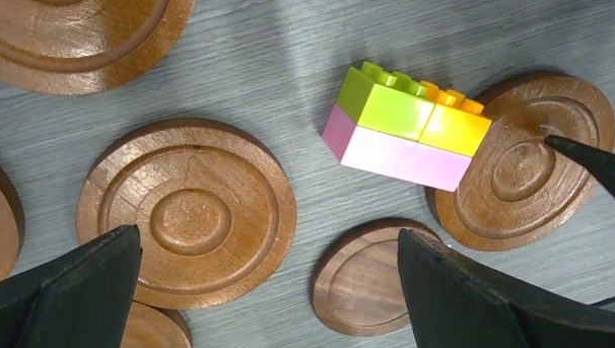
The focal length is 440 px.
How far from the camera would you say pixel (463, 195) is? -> 254 millimeters
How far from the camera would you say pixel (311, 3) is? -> 194 millimeters
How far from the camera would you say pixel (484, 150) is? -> 244 millimeters
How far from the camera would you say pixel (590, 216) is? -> 302 millimeters
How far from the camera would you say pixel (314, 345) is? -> 296 millimeters
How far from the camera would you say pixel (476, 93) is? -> 237 millimeters
